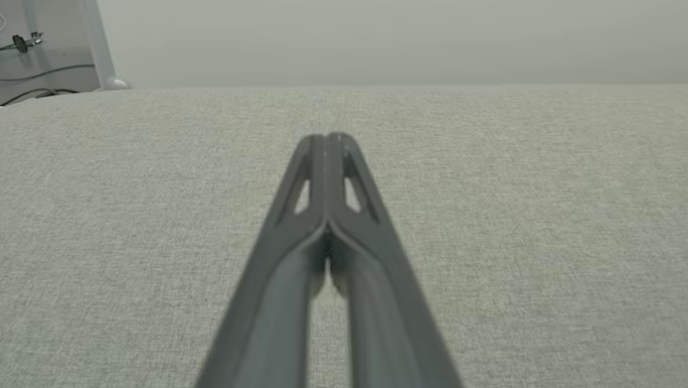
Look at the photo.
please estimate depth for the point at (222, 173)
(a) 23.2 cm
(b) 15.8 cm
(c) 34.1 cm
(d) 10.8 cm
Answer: (c) 34.1 cm
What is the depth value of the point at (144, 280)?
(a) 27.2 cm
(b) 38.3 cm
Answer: (a) 27.2 cm
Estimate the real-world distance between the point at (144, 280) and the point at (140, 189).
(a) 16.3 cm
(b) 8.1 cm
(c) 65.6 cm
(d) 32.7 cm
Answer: (b) 8.1 cm
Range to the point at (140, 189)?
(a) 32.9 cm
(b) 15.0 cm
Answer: (a) 32.9 cm
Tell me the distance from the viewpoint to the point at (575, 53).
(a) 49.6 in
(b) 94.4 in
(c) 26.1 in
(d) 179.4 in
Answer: (c) 26.1 in
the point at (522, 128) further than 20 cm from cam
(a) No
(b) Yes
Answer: (b) Yes
